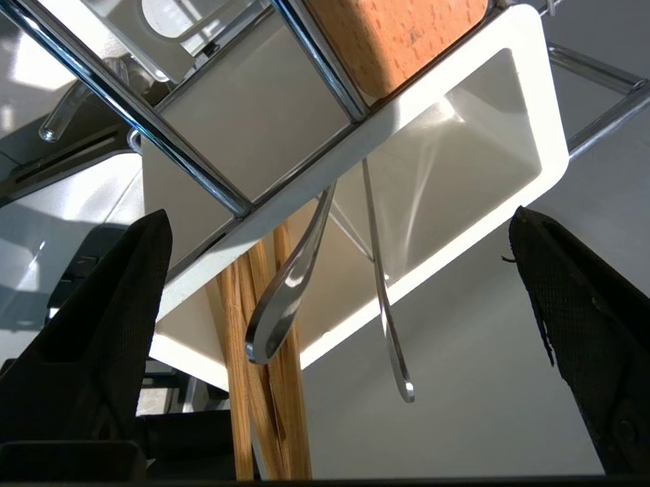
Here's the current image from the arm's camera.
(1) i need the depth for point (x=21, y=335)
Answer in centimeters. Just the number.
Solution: 50.4
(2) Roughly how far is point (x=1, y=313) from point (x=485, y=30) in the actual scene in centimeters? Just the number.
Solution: 56.3
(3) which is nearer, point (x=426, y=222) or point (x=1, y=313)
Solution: point (x=426, y=222)
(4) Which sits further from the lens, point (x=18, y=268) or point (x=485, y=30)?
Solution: point (x=18, y=268)
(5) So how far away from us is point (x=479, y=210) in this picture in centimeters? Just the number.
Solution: 17.7
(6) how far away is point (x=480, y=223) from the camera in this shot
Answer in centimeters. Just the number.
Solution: 17.7
